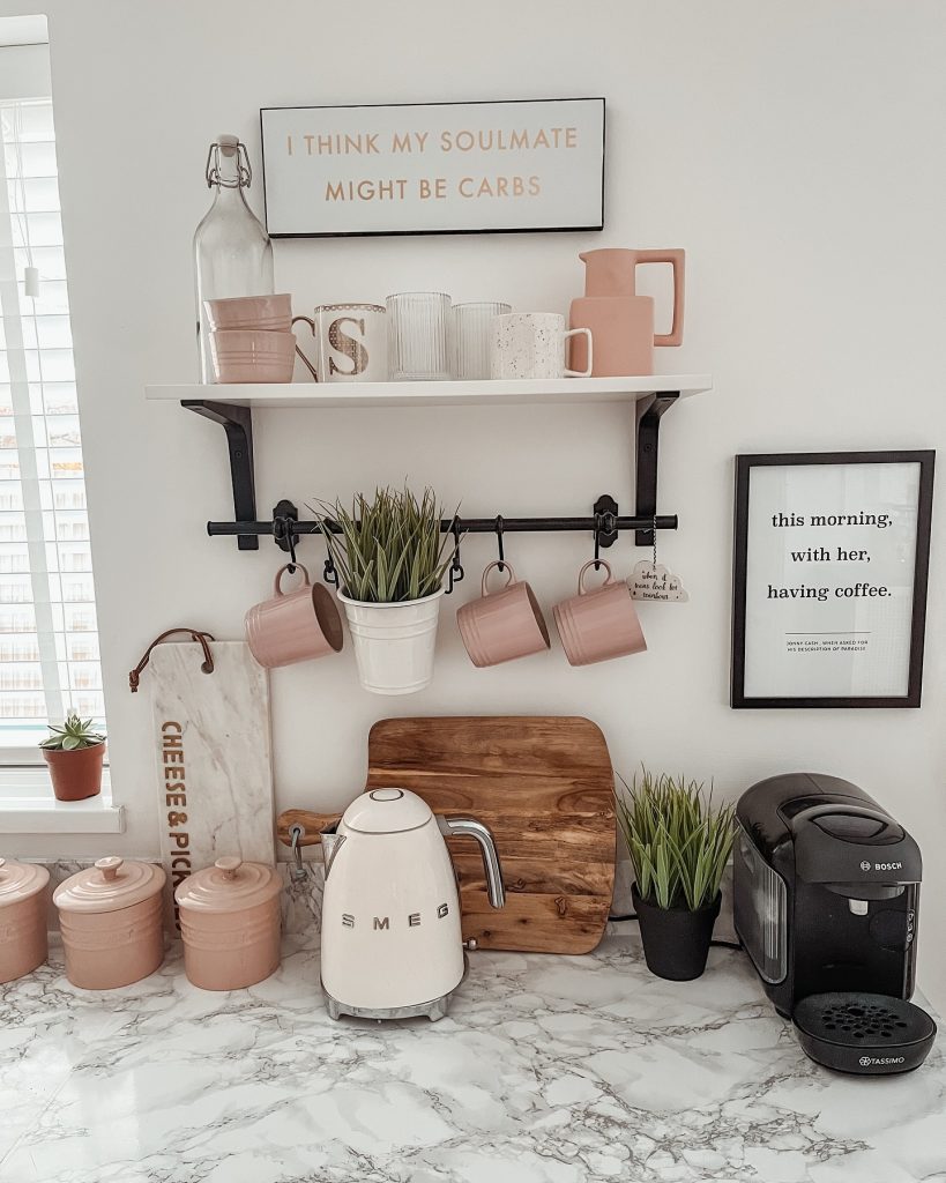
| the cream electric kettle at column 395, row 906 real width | 0.24 m |
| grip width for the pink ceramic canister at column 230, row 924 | 0.11 m |
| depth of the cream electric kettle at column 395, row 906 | 1.39 m |
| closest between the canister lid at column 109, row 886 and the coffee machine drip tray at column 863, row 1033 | the coffee machine drip tray |
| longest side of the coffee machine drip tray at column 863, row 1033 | 0.14 m |
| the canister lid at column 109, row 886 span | 0.13 m |
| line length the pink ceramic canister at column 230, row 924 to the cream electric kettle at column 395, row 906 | 0.21 m |
